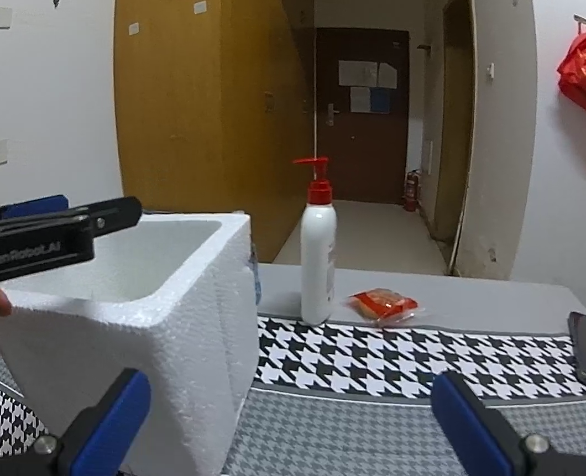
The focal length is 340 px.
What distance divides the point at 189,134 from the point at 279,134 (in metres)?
1.012

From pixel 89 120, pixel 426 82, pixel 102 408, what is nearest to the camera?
pixel 102 408

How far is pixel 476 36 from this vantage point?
5.085 feet

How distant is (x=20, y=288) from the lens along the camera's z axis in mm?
196

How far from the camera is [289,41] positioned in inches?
92.63

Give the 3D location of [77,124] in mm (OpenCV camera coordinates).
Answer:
(-933, -523, 1207)

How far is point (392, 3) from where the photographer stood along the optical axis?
9.953 feet

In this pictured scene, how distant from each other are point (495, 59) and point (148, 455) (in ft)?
6.323

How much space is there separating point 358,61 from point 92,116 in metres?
3.007

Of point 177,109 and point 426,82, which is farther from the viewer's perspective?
point 426,82

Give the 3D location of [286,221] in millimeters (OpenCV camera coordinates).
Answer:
(-55, -128, 2709)

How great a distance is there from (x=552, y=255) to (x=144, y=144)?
75.28 inches

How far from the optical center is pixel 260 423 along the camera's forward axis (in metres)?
0.268

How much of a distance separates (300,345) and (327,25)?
12.822 feet

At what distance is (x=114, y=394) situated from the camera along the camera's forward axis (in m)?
0.084

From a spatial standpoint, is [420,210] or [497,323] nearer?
[497,323]

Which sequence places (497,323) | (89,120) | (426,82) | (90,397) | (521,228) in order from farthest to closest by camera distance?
(426,82)
(89,120)
(521,228)
(497,323)
(90,397)

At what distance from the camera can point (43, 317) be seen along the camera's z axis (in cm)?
14.8

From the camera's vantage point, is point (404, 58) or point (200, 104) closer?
point (200, 104)

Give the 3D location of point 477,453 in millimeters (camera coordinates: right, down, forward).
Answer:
(51, 57, 68)

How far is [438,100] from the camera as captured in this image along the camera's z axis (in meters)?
2.619

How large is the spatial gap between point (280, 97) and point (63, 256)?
235.8 cm

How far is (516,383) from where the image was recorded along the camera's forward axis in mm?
288
